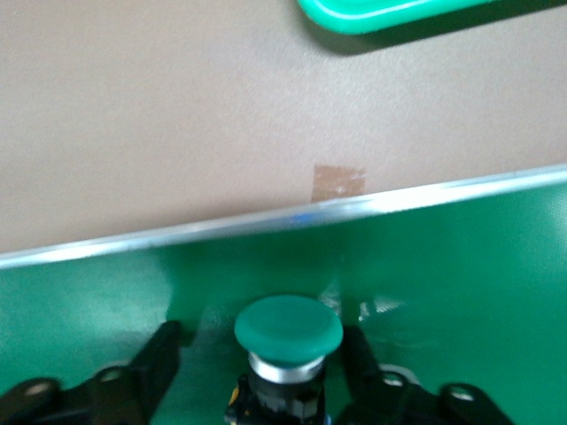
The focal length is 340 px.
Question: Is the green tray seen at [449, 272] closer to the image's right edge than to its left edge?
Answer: Yes

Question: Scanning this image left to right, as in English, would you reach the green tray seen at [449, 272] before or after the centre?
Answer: After

